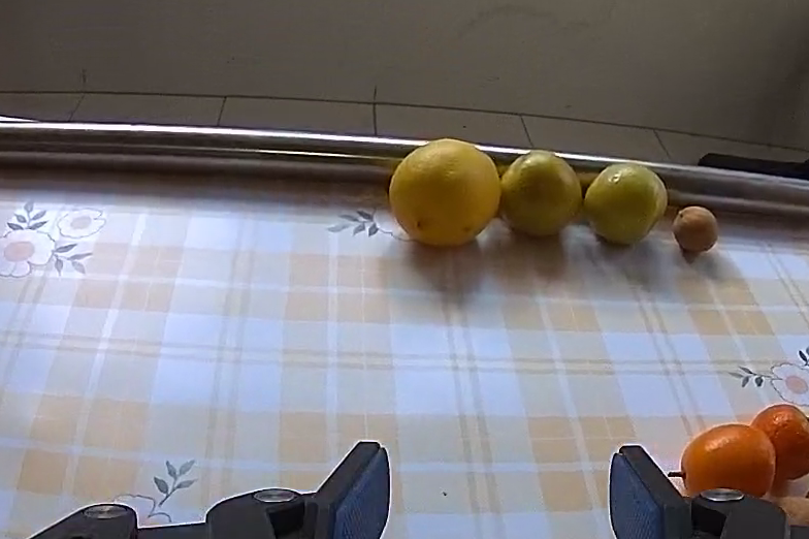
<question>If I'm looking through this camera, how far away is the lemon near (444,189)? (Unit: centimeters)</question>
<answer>38.3</answer>
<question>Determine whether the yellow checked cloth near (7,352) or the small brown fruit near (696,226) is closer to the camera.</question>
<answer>yellow checked cloth</answer>
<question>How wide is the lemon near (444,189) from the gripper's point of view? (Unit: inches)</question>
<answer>2.2</answer>
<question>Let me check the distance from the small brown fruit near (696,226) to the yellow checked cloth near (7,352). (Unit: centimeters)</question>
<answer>37.2</answer>
